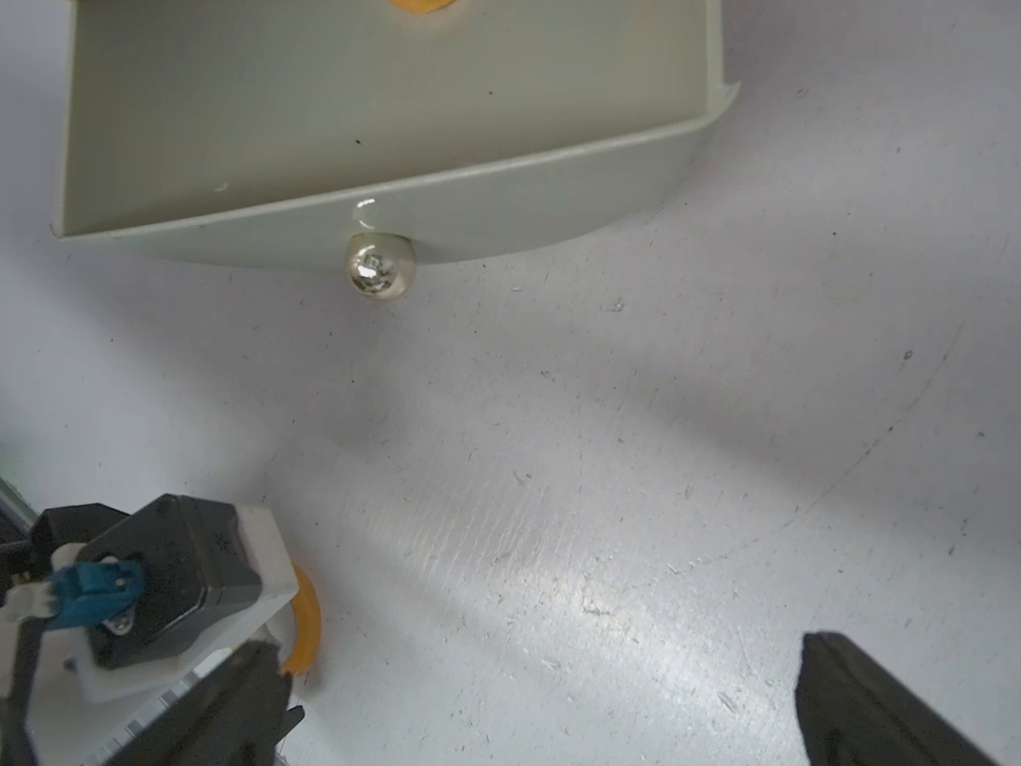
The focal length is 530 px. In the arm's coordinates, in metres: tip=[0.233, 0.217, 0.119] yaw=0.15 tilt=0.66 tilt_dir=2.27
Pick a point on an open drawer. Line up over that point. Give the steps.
Open drawer: pixel (282, 103)
Spot straight below the gripper: (622, 524)
Gap right in the picture ≈ -0.144 m
Gap up in the picture ≈ 0.164 m
Picture right, in the arm's axes = (cos(yaw), sin(yaw)) = (cos(0.15), sin(0.15)) = (0.989, 0.149)
Picture up, in the arm's axes = (-sin(yaw), cos(yaw)) = (-0.149, 0.989)
Move = gap right * picture right + gap up * picture up = -0.144 * (0.989, 0.149) + 0.164 * (-0.149, 0.989) = (-0.167, 0.141) m
Target = tip + move = (0.233, 0.217) + (-0.167, 0.141) = (0.066, 0.358) m
Length of the move = sqrt((-0.167)^2 + 0.141^2) = 0.219 m
Lined up before moving (within 0.02 m)? 0.219 >= 0.02, so no
